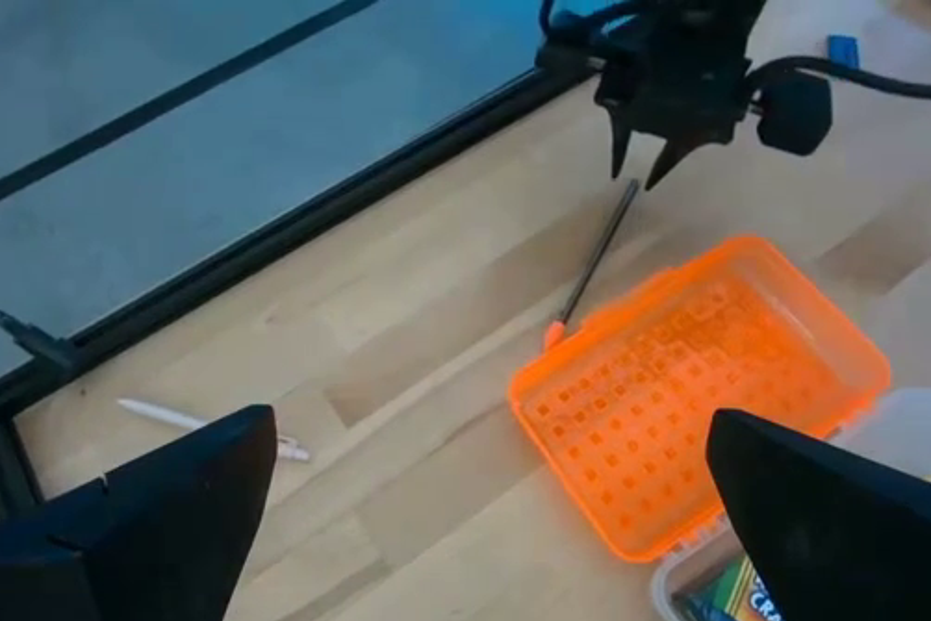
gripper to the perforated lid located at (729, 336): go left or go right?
Right.
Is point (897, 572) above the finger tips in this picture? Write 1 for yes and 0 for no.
0.
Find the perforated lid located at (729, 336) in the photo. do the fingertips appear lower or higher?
Lower.
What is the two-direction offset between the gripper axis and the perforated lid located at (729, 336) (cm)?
19.4 cm to the right, 8.4 cm down.
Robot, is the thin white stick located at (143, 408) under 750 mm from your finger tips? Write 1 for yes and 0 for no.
1
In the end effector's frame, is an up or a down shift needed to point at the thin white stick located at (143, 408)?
Down.
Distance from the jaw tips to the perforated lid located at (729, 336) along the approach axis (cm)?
29.6 cm.
